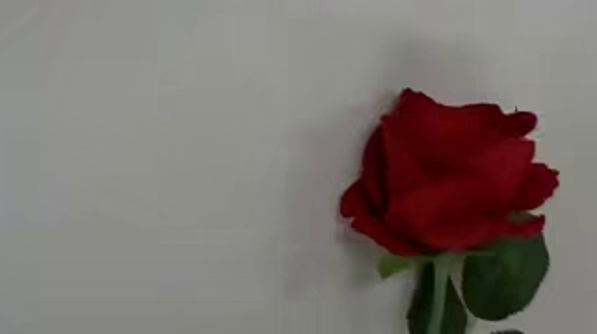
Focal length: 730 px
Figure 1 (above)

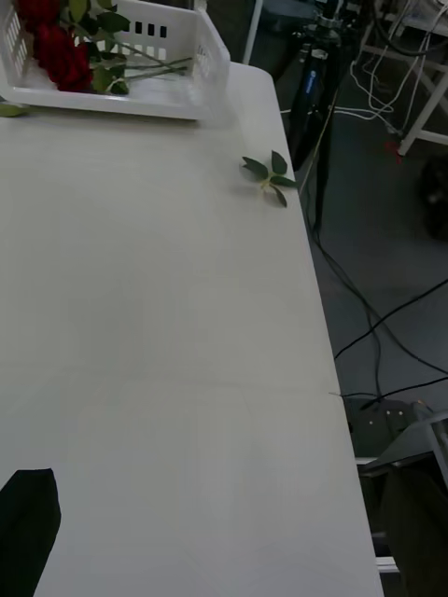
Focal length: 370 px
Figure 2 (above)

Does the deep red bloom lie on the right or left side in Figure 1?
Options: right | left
right
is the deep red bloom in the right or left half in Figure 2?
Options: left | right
left
